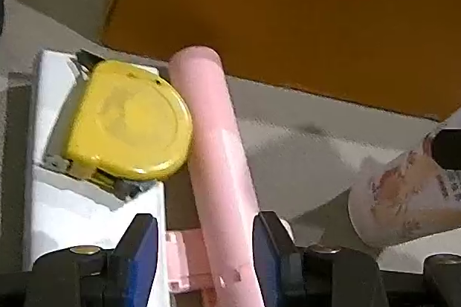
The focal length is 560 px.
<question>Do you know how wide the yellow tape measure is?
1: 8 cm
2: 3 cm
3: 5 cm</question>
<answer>3: 5 cm</answer>
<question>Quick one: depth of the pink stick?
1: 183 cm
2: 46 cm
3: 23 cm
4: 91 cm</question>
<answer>3: 23 cm</answer>
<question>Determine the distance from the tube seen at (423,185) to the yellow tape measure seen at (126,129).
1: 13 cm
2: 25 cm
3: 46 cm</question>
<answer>1: 13 cm</answer>
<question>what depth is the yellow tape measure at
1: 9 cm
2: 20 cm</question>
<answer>2: 20 cm</answer>
